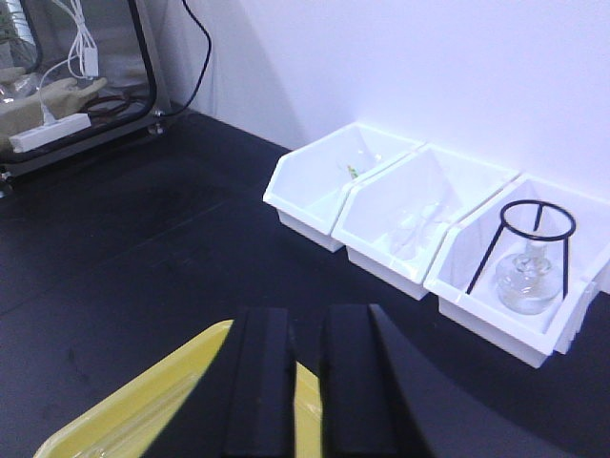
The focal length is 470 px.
In this image, the depth of the point at [176, 399] is roughly 542 mm.
Seen from the camera, the point at [25, 172] lies further off than the point at [534, 75] by about 372 mm.
The range from the camera to the point at [274, 292] is 683 mm.
